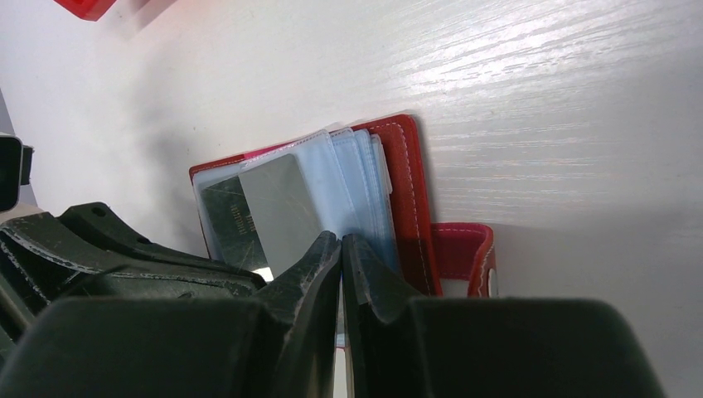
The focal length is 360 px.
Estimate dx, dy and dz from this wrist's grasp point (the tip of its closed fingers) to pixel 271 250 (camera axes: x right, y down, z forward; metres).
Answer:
(-0.035, 0.008, 0.024)

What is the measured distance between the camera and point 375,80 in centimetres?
13.3

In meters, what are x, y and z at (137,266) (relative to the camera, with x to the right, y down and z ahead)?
(-0.103, 0.034, 0.173)

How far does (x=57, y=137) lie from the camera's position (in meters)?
0.386

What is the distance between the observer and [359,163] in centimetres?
13.8

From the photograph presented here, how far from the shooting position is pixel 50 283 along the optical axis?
166mm

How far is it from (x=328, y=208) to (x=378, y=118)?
0.137ft

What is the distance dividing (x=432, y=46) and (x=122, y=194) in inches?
11.81

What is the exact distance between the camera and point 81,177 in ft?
1.209

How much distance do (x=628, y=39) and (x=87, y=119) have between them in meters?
0.386

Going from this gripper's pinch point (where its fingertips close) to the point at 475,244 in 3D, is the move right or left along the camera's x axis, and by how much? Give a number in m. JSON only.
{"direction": "right", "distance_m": 0.046}

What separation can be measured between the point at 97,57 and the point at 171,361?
13.13 inches

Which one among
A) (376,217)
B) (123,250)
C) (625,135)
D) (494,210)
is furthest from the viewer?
(123,250)

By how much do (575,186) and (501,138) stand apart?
0.025 m

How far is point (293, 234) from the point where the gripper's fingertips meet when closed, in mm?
27

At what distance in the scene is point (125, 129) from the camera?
277mm

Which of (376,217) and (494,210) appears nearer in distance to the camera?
(494,210)

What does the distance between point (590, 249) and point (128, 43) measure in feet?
0.948

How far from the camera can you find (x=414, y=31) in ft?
0.393

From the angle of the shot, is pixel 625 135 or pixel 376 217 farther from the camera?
pixel 376 217

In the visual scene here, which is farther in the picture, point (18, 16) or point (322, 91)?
point (18, 16)

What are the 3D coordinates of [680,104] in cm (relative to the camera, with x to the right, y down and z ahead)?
(7.9, -2.2, 8.5)

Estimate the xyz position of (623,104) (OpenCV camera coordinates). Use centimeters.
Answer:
(7.1, -2.4, 9.1)

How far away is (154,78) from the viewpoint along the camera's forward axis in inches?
9.13

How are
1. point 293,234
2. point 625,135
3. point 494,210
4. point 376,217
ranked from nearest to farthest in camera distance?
1. point 625,135
2. point 494,210
3. point 376,217
4. point 293,234

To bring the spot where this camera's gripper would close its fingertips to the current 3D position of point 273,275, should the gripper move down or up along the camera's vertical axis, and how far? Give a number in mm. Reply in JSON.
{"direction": "down", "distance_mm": 21}

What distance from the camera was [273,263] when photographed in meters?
0.175
